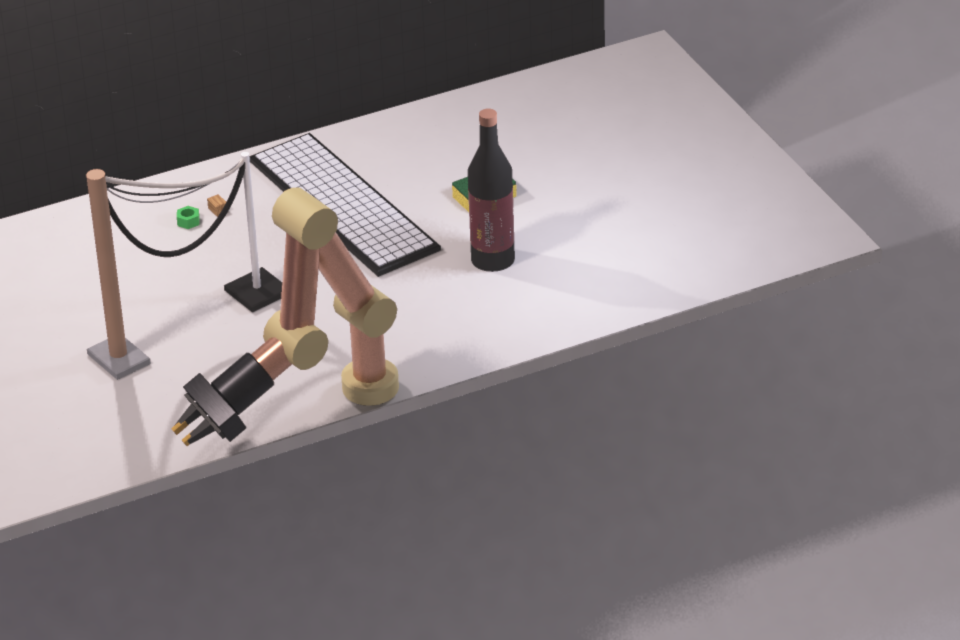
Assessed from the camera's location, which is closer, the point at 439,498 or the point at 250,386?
the point at 250,386

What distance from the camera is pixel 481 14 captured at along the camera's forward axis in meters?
6.194

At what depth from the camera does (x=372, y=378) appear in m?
5.162

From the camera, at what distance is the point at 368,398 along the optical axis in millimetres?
5161

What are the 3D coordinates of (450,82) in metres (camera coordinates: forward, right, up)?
(6.253, -0.058, 0.468)

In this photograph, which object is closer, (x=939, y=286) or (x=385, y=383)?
(x=385, y=383)

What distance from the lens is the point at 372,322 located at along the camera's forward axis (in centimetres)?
507.5

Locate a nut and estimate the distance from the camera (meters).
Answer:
(188,217), 5.576 meters

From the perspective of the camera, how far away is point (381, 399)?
5168 millimetres

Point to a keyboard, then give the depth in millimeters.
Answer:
[352, 201], 5608 millimeters

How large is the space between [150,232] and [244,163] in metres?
0.388

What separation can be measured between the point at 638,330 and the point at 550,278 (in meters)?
0.201

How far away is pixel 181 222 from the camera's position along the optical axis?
18.306 ft

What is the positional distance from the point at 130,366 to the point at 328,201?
551 millimetres

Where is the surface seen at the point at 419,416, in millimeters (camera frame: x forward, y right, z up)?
(6153, -117, -187)

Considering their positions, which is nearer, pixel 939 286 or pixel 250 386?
pixel 250 386

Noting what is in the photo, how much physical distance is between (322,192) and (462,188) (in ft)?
0.824

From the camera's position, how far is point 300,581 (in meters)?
5.785

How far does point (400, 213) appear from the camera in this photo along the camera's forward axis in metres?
5.577
